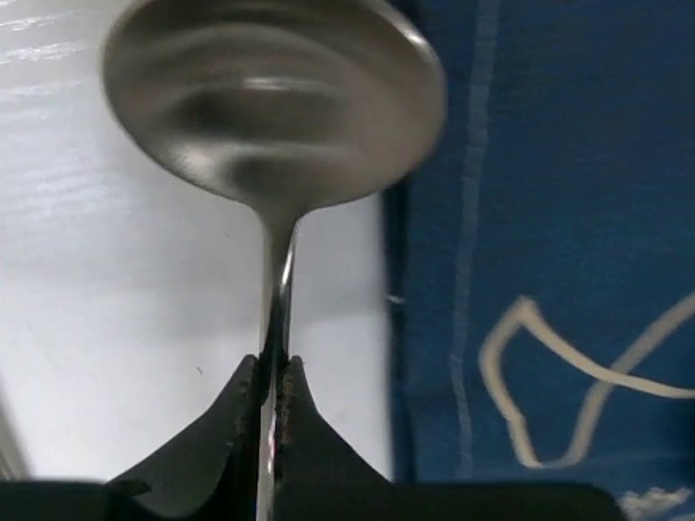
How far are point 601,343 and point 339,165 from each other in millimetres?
127

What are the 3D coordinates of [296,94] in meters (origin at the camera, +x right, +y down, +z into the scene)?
(-0.009, -0.029, 0.110)

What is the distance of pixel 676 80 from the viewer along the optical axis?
144mm

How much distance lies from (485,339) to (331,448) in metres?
0.108

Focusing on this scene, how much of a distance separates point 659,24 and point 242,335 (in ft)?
0.394

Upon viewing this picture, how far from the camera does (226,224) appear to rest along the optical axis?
0.145 meters

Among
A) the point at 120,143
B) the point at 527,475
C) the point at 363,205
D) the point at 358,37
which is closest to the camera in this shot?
the point at 358,37

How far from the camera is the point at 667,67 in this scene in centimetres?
14.2

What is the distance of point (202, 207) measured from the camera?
140mm

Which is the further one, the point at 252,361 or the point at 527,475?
the point at 527,475

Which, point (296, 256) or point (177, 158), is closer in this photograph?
point (177, 158)

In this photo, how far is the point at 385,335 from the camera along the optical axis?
0.182m

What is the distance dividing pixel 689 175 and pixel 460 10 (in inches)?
3.23

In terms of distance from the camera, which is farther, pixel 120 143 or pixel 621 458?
pixel 621 458

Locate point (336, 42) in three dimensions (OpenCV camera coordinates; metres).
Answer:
(-0.002, -0.036, 0.106)

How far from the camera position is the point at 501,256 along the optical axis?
0.168 metres

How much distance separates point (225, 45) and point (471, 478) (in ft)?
0.626

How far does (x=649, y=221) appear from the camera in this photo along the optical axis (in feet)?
0.564

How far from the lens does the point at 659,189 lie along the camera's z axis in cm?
16.5

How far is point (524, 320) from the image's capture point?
0.613 ft

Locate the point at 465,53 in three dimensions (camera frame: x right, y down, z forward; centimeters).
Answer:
(2.3, -4.1, 12.7)

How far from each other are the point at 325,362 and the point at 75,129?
0.097m

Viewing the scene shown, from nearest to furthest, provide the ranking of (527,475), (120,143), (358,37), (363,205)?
1. (358,37)
2. (120,143)
3. (363,205)
4. (527,475)
